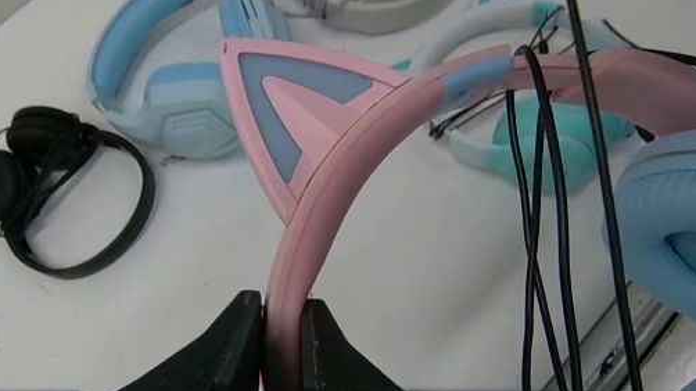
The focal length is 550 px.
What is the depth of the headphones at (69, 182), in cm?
50.7
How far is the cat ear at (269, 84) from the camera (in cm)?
14.3
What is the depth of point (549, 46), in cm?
52.0
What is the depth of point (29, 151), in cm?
51.2
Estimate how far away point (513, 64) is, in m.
0.157
